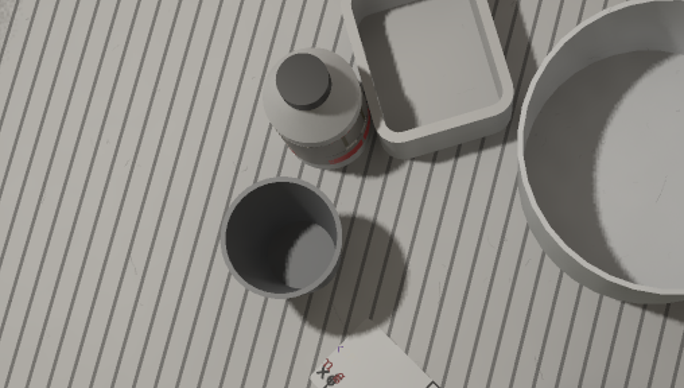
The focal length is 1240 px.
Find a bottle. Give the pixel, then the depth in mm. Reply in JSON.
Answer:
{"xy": [318, 108], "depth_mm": 706}

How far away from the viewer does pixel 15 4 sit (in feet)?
2.78

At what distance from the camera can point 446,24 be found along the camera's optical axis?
2.652 feet

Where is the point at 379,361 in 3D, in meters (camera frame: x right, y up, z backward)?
(0.023, -0.106, -0.778)

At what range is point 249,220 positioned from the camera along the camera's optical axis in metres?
0.75

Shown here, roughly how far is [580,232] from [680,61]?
12.7 cm

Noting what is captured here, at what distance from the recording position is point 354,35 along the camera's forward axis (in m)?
0.76

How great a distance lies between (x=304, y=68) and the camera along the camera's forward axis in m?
0.69

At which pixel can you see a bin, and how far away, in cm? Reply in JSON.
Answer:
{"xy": [428, 55], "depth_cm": 80.6}

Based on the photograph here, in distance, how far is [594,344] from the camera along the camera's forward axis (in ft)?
2.51

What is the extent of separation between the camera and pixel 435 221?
0.79 metres

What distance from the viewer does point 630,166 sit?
778mm

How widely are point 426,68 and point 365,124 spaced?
0.07 meters

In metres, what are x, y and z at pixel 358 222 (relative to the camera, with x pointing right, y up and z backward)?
(0.011, -0.019, -0.796)
